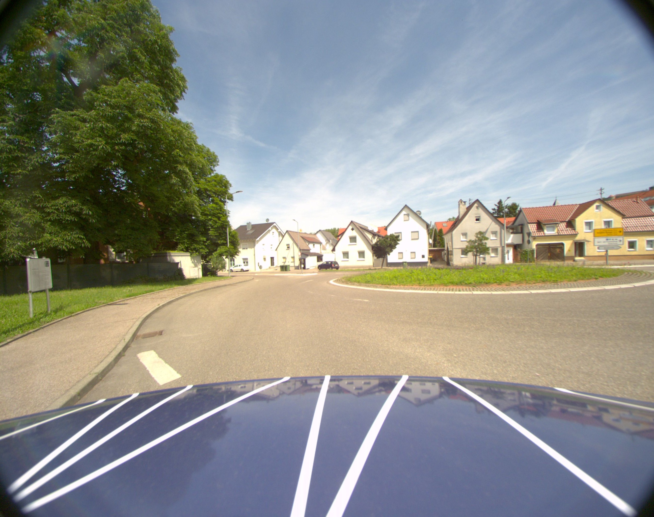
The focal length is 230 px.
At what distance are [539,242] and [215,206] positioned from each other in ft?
129

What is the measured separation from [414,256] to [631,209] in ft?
85.2

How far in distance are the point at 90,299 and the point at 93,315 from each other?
2.68 m

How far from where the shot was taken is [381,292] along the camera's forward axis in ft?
29.6

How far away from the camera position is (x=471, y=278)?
9413mm

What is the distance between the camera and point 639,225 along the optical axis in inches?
1067

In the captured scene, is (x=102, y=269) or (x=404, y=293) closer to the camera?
(x=404, y=293)

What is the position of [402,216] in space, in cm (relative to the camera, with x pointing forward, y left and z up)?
(3409, -1099, 663)

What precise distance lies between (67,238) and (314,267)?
104ft

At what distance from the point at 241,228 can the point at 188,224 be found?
97.9ft

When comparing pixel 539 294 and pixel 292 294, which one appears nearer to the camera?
pixel 539 294

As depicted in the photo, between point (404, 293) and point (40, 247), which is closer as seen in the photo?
point (404, 293)

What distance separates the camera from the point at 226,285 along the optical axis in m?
16.3

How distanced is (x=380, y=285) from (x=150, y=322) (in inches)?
345

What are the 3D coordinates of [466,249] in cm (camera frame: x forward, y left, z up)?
(2708, -1635, 139)

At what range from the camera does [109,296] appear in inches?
405

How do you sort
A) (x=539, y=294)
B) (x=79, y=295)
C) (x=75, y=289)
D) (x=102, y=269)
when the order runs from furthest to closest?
(x=102, y=269), (x=75, y=289), (x=79, y=295), (x=539, y=294)

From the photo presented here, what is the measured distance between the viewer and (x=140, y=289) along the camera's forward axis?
12.5 meters

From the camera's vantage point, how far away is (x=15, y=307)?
26.7ft

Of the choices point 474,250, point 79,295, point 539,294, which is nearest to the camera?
point 539,294

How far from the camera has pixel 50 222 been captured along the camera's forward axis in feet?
36.8

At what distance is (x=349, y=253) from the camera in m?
37.2

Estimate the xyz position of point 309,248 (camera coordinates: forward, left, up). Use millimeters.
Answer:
(43055, 3491, 2305)
